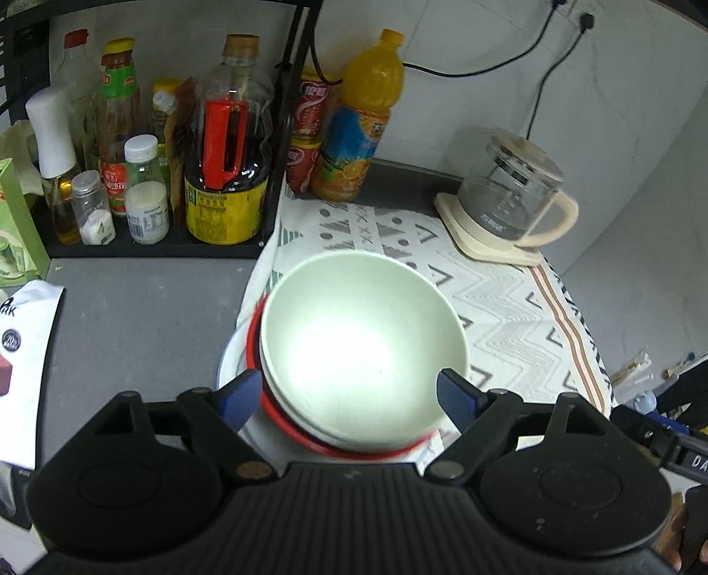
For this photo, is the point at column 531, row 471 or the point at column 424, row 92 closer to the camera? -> The point at column 531, row 471.
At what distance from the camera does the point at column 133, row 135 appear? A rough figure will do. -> Approximately 277 millimeters.
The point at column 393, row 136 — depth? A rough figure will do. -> Approximately 522 millimeters.
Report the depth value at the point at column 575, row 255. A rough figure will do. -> Approximately 1011 millimeters.
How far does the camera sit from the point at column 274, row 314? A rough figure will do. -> Approximately 218 millimeters.
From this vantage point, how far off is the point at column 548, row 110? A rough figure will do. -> Approximately 500 millimeters.
